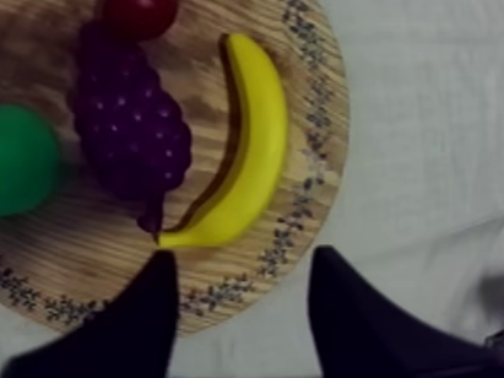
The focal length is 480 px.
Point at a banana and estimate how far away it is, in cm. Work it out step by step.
Pixel: (245, 151)
Edges: (206, 245), (270, 58)
Size in the image = sqrt((270 - 206)**2 + (245 - 58)**2) = 198 px
Real size ~ 13.5 cm
Depth = focal length * real size / size in the image = 480 * 13.5 / 198 = 32.7 cm
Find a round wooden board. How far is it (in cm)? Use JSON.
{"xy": [68, 223], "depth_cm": 32.3}
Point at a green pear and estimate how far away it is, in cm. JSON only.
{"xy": [7, 161], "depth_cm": 25.4}
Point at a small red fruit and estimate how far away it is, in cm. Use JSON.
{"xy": [142, 0], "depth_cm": 27.6}
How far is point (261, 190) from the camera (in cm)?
31.9
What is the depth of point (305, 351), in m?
0.381
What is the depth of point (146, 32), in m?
0.289
